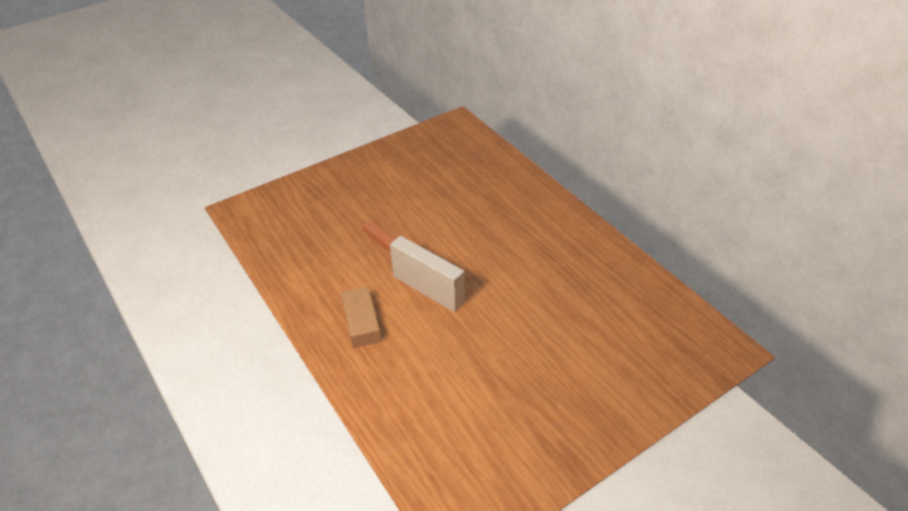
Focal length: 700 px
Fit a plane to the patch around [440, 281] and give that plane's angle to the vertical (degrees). 1
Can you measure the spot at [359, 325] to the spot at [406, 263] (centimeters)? 9.6
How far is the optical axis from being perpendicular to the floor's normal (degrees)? 45
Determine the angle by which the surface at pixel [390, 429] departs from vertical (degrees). 90
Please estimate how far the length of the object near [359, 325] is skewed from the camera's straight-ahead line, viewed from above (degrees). 15
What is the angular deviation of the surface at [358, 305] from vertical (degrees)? 90
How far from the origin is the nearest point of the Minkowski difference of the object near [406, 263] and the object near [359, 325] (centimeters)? 4.4
